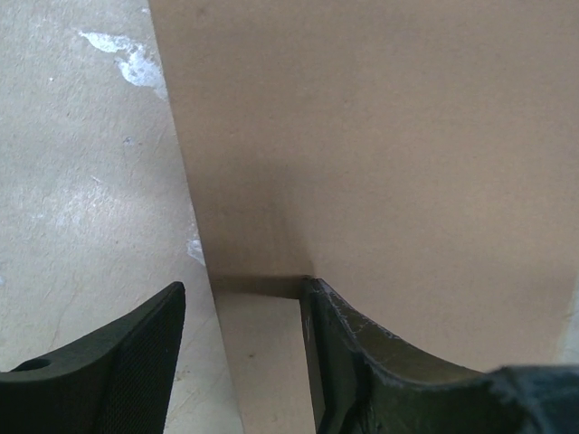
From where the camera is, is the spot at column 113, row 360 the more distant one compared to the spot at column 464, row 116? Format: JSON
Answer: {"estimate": false}
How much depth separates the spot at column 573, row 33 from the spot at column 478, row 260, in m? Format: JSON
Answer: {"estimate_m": 0.030}
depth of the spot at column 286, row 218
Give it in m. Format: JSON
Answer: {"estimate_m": 0.140}
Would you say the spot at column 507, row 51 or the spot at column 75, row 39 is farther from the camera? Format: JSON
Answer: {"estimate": "spot at column 75, row 39"}
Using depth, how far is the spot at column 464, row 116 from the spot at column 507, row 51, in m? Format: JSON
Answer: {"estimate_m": 0.024}
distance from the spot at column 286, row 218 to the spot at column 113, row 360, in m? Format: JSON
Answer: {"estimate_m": 0.078}
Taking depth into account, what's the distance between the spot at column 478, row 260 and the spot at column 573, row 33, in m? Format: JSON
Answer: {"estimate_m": 0.088}
